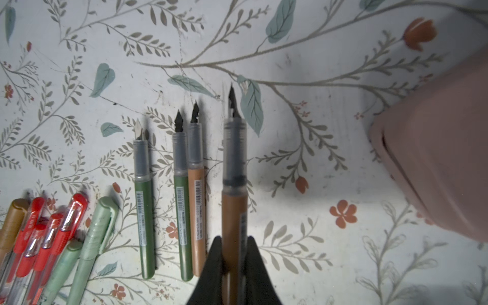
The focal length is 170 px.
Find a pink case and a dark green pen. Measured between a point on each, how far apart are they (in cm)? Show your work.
Pink case: pixel (429, 137), depth ≈ 7.3 cm
Dark green pen: pixel (180, 163), depth ≈ 12.5 cm
Gap in the image plane ≈ 12.5 cm
Depth gap = 12.5 − 7.3 = 5.2 cm
Straight-line distance = √(gap in the image plane² + depth gap²) = √(12.5² + 5.2²) = 13.5 cm
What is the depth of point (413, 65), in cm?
9.6
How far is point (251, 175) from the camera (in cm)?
12.3
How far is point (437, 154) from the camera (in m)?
0.07
